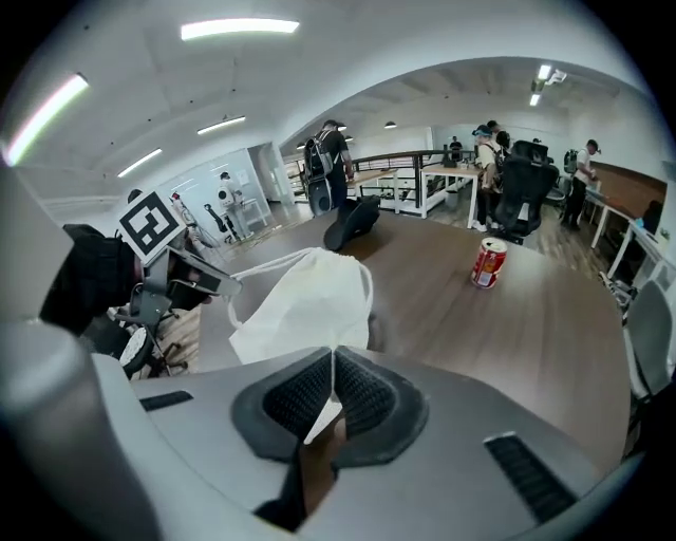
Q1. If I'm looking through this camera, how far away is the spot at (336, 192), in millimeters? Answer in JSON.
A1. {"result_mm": 1698}

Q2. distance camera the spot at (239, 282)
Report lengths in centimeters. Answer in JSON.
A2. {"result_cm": 22.7}

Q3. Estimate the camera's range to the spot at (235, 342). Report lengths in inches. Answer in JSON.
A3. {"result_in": 10.4}

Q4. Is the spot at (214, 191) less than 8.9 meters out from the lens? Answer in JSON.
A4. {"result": true}

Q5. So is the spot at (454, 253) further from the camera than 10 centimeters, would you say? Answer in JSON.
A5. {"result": true}

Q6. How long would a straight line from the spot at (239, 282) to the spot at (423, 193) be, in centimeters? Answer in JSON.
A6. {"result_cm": 253.9}

